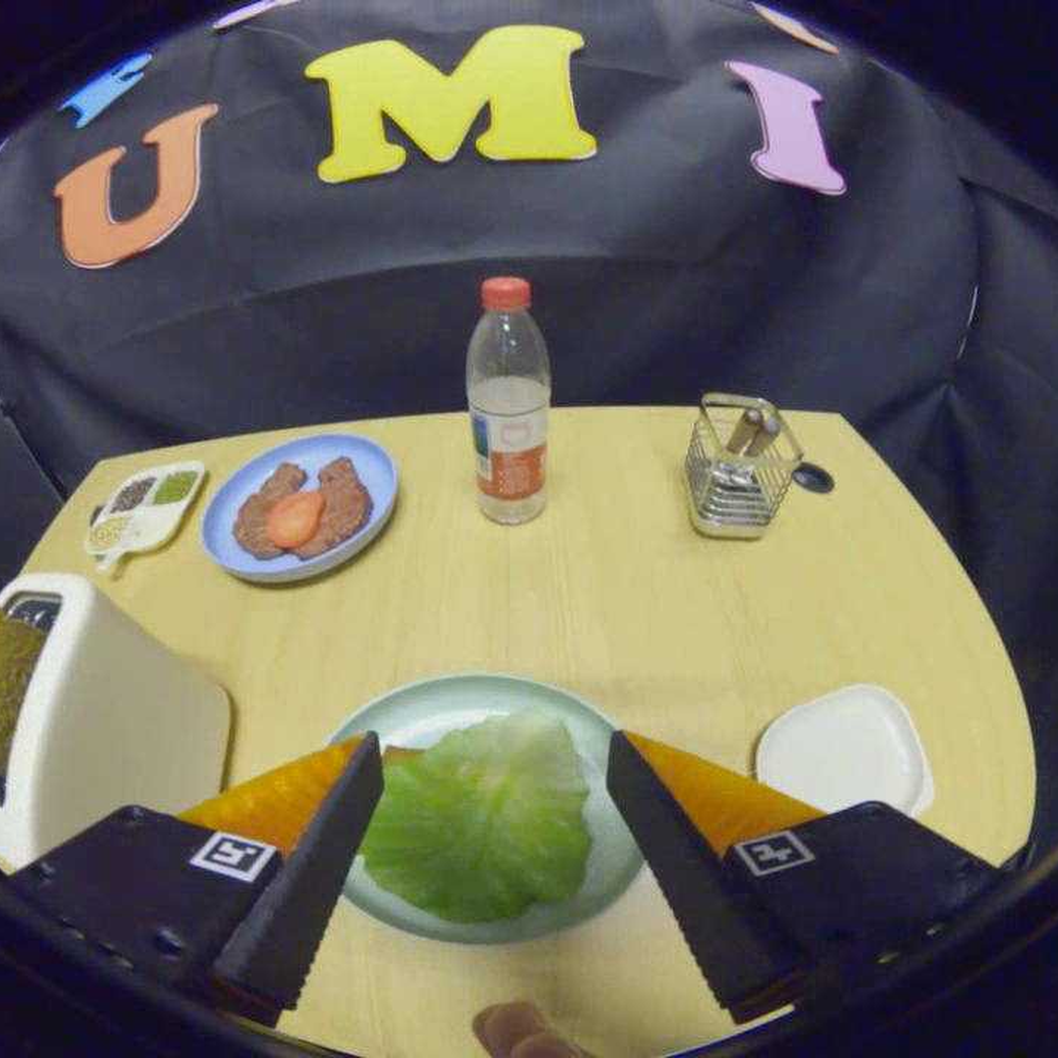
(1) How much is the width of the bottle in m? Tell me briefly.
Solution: I'd put it at 0.06 m.
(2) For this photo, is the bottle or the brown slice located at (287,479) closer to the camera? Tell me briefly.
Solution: The bottle.
